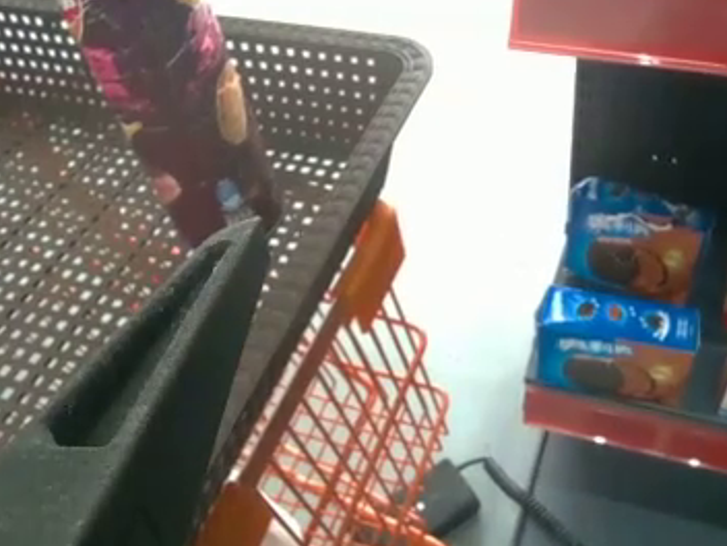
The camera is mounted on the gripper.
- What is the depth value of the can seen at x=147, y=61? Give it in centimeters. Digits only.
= 32.0
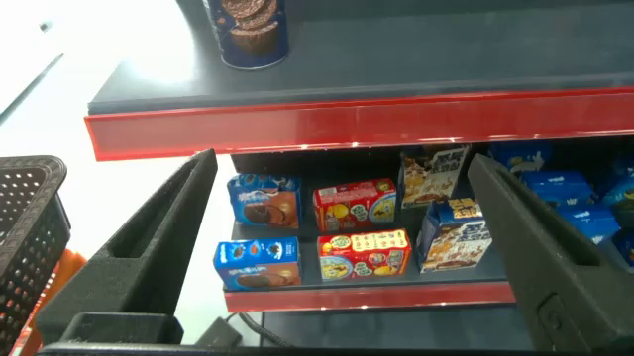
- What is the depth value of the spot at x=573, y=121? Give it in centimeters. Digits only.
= 27.3
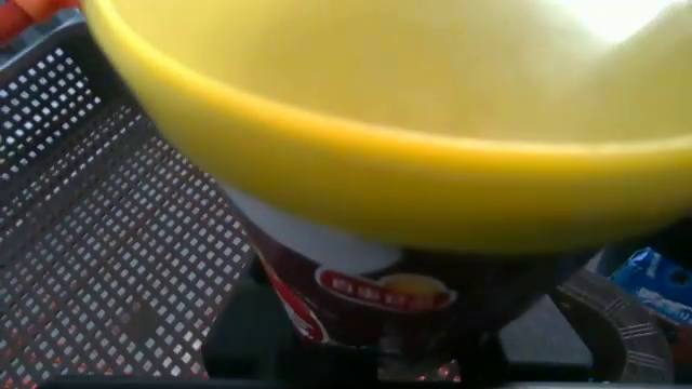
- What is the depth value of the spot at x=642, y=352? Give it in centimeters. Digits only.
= 15.5
